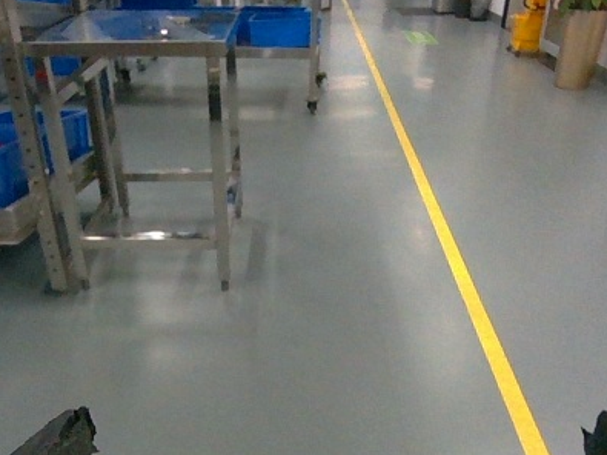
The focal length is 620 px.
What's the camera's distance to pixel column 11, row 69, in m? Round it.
It's about 1.65 m away.
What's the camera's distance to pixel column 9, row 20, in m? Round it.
It's about 1.62 m away.
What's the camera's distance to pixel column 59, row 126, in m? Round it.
It's about 1.79 m away.
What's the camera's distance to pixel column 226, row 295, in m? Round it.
It's about 2.01 m away.
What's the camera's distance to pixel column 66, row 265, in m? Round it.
It's about 1.98 m away.
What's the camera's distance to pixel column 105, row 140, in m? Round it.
It's about 2.40 m away.
